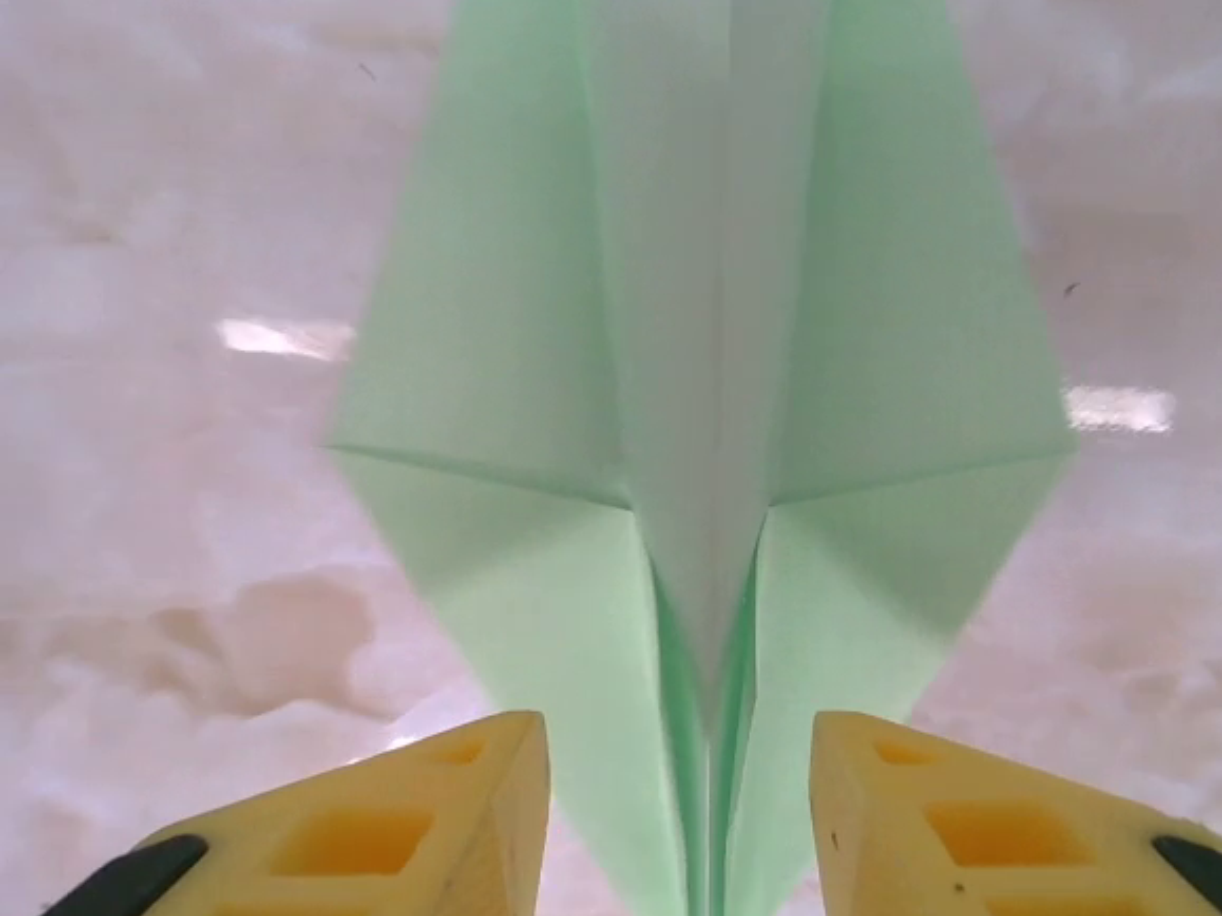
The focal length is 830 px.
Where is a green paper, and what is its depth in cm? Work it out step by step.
Position in the image: (701, 429)
Edge pixels: (336, 428), (1064, 428)
Apparent span = 1064 − 336 = 728 px
Actual span ≈ 12.1 cm
Distance from the camera = focal length × actual span ÷ apparent span = 830 × 12.1 ÷ 728 = 13.8 cm
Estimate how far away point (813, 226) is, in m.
0.132
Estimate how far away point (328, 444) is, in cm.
14.0
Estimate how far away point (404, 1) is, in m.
0.128
